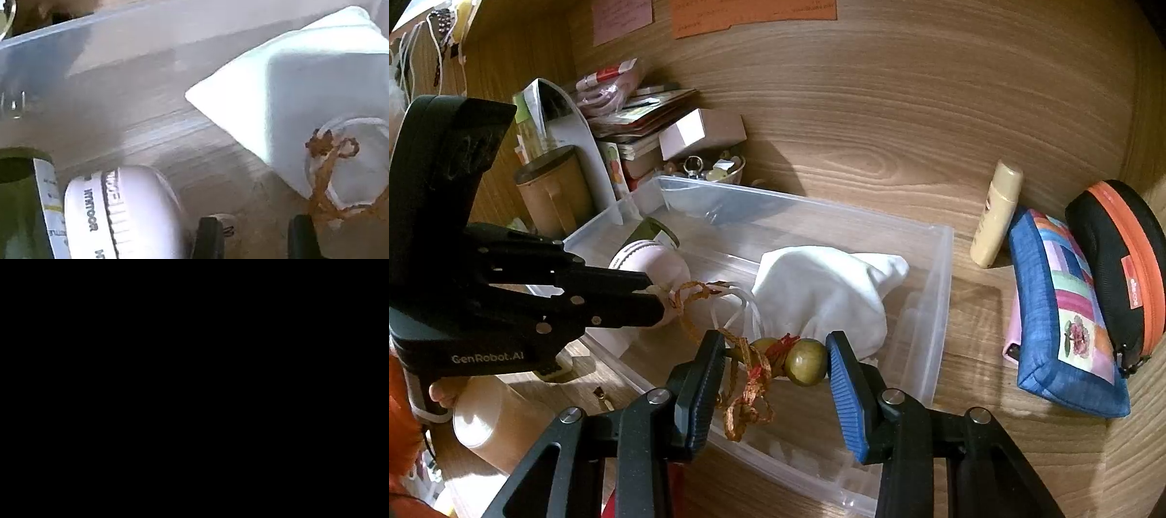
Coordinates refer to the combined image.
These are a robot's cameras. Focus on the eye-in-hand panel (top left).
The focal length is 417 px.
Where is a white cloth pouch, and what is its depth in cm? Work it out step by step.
Position in the image: (327, 66)
Edges: (264, 163), (386, 38)
Size in pixels = sqrt((386 - 264)^2 + (163 - 38)^2) = 175 px
True size: about 8.4 cm
Depth = focal length * true size / size in pixels = 417 * 8.4 / 175 = 20.0 cm
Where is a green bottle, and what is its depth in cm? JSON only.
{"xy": [7, 222], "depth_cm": 12.8}
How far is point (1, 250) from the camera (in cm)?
12.4
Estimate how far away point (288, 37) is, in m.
0.202
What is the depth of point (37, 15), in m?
0.228
